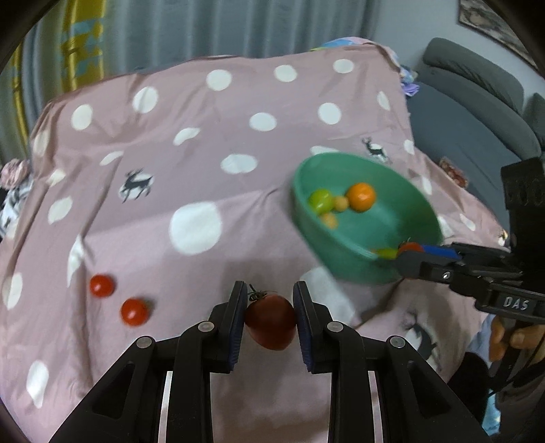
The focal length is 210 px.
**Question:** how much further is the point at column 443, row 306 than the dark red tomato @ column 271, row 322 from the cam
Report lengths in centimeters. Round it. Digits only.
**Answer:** 11

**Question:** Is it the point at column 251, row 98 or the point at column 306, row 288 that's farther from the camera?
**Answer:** point at column 251, row 98

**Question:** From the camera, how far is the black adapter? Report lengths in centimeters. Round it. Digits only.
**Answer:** not in view

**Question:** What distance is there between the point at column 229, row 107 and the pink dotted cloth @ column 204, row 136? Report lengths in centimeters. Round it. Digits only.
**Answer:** 13

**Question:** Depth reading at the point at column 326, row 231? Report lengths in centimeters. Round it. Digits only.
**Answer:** 18

